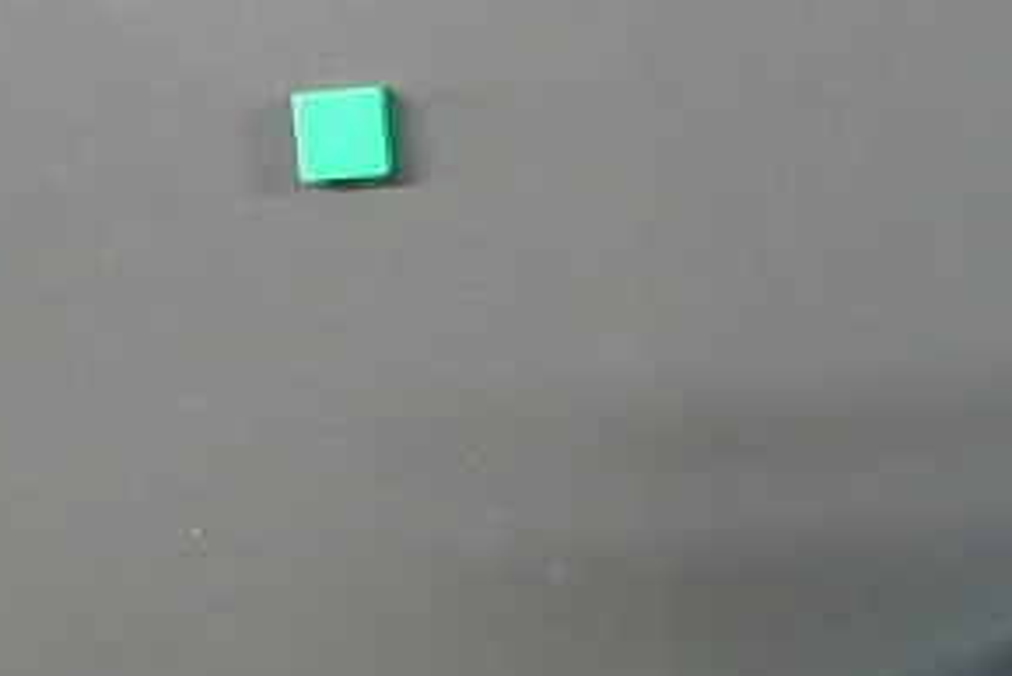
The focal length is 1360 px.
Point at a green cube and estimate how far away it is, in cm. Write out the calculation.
Position in the image: (344, 138)
Edge pixels: (294, 138), (391, 131)
Span in pixels = √((391 - 294)² + (138 - 131)²) = 97 px
True span ≈ 3.9 cm
Distance = focal length · true span / span in pixels = 1360 · 3.9 / 97 = 54.7 cm
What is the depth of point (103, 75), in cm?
56.7
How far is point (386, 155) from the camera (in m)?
0.540
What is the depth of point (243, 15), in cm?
56.2
